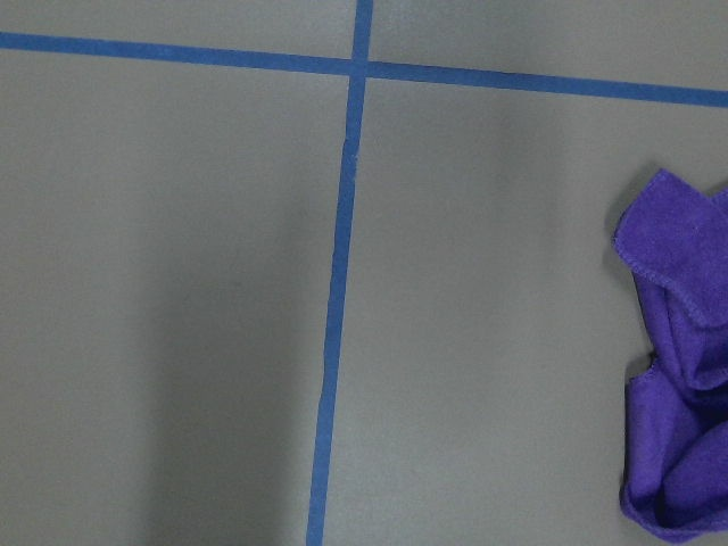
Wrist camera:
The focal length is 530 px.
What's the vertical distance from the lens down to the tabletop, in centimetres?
Approx. 32.3 centimetres
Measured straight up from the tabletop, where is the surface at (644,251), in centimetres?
Approx. 1.6 centimetres
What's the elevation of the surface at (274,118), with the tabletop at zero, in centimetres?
Approx. 0.0 centimetres
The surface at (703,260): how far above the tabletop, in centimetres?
Approx. 1.6 centimetres
